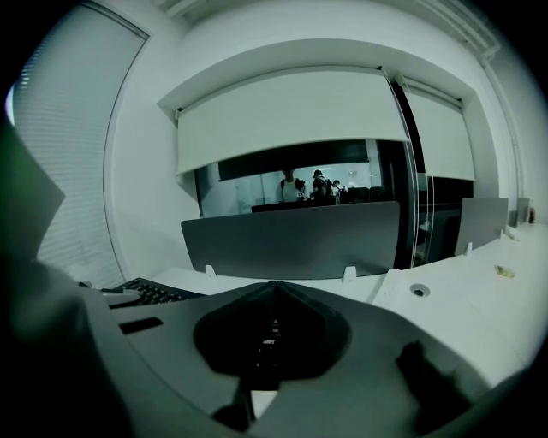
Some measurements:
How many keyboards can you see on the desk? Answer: There is one keyboard.
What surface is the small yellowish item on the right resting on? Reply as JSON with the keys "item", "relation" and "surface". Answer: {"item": "small yellowish item", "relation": "on", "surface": "white desk"}
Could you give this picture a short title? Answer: Fisheye view of an office workspace
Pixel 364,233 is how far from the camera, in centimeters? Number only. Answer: 33.9
